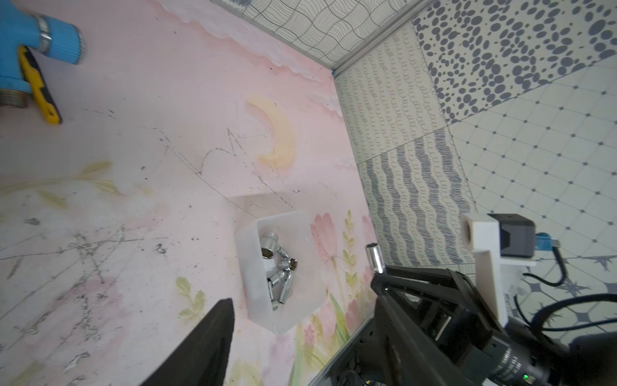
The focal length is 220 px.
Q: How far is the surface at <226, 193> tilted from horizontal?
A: 0°
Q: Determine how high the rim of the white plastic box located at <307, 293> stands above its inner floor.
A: 71 millimeters
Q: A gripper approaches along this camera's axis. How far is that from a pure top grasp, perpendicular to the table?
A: 50°
